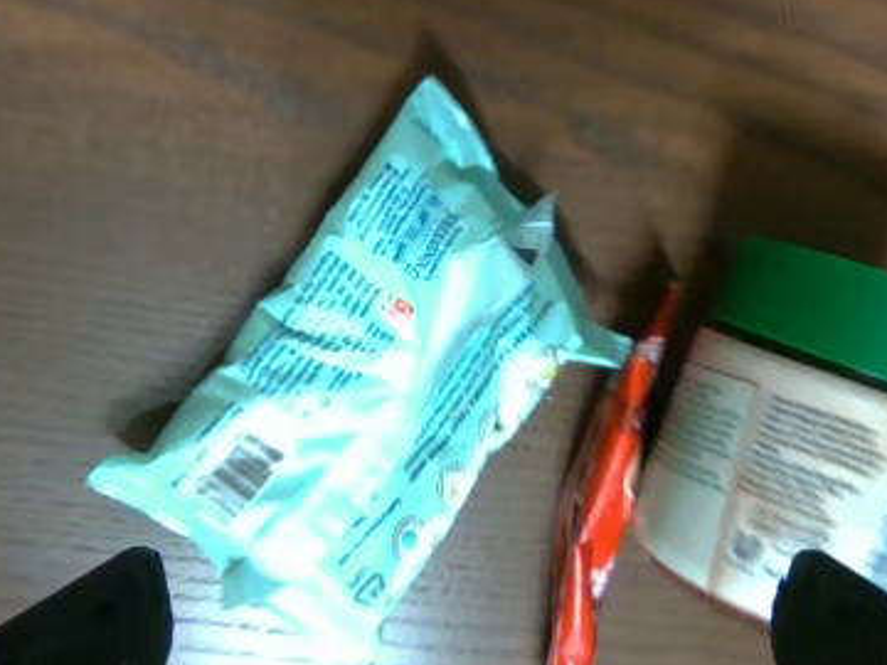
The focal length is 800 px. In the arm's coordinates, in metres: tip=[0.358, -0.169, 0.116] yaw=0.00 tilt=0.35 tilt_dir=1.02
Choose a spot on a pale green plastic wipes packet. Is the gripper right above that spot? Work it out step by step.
Pale green plastic wipes packet: pixel (331, 437)
Going straight down, the gripper lands at: (383, 382)
Offset right in the picture ≈ -0.013 m
Offset up in the picture ≈ -0.013 m
Picture right, in the arm's axes = (cos(yaw), sin(yaw)) = (cos(0.00), sin(0.00)) = (1.000, 0.000)
Picture up, in the arm's axes = (-sin(yaw), cos(yaw)) = (0.000, 1.000)
Move = offset right × picture right + offset up × picture up = -0.013 × (1.000, 0.000) + (-0.013) × (0.000, 1.000) = (-0.013, -0.013) m
Target = tip + move = (0.358, -0.169) + (-0.013, -0.013) = (0.345, -0.182) m
Length of the move = √((-0.013)² + (-0.013)²) = 0.018 m
Lined up (within 0.02 m)? 0.018 < 0.02, so yes
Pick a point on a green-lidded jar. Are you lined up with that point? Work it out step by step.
Green-lidded jar: pixel (841, 355)
Going straight down, the gripper lands at: (383, 382)
Offset right in the picture ≈ 0.093 m
Offset up in the picture ≈ 0.013 m
Picture right, in the arm's axes = (cos(yaw), sin(yaw)) = (cos(0.00), sin(0.00)) = (1.000, 0.000)
Picture up, in the arm's axes = (-sin(yaw), cos(yaw)) = (0.000, 1.000)
Move = offset right × picture right + offset up × picture up = 0.093 × (1.000, 0.000) + 0.013 × (0.000, 1.000) = (0.093, 0.013) m
Target = tip + move = (0.358, -0.169) + (0.093, 0.013) = (0.451, -0.156) m
Length of the move = √(0.093² + 0.013²) = 0.094 m
Lined up (within 0.02 m)? 0.094 ≥ 0.02, so no
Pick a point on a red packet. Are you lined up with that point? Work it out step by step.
Red packet: pixel (599, 486)
Going straight down, the gripper lands at: (383, 382)
Offset right in the picture ≈ 0.056 m
Offset up in the picture ≈ -0.029 m
Picture right, in the arm's axes = (cos(yaw), sin(yaw)) = (cos(0.00), sin(0.00)) = (1.000, 0.000)
Picture up, in the arm's axes = (-sin(yaw), cos(yaw)) = (0.000, 1.000)
Move = offset right × picture right + offset up × picture up = 0.056 × (1.000, 0.000) + (-0.029) × (0.000, 1.000) = (0.056, -0.029) m
Target = tip + move = (0.358, -0.169) + (0.056, -0.029) = (0.414, -0.198) m
Length of the move = √(0.056² + (-0.029)²) = 0.063 m
Lined up (within 0.02 m)? 0.063 ≥ 0.02, so no
